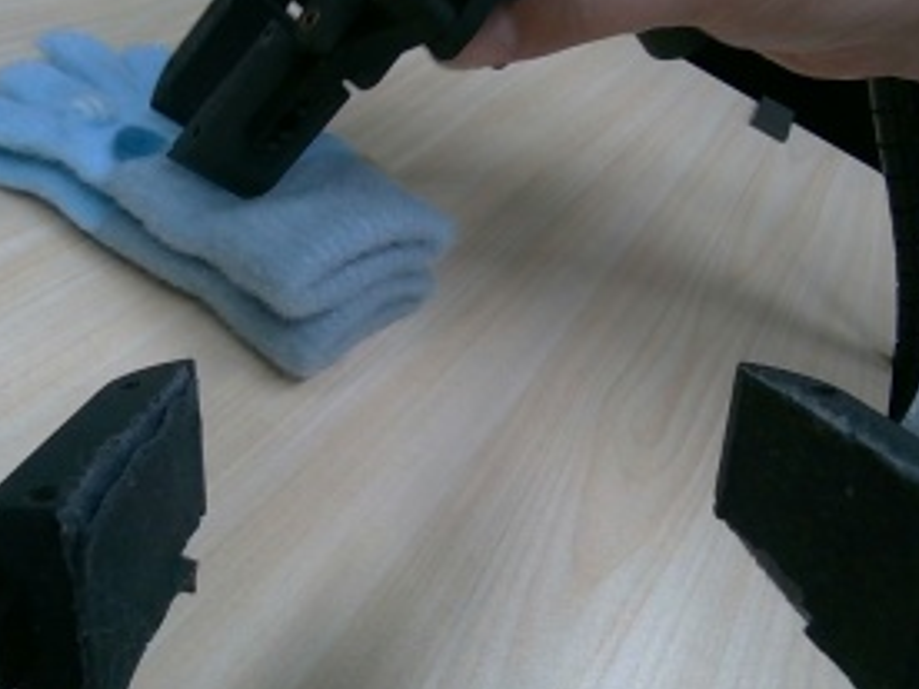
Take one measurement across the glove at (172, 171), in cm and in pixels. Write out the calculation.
Real span ≈ 13.4 cm
Edge pixels: (5, 69), (405, 314)
Apparent span = sqrt((405 - 5)^2 + (314 - 69)^2) = 469 px
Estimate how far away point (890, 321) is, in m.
0.289
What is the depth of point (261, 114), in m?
0.161
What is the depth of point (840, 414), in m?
0.079
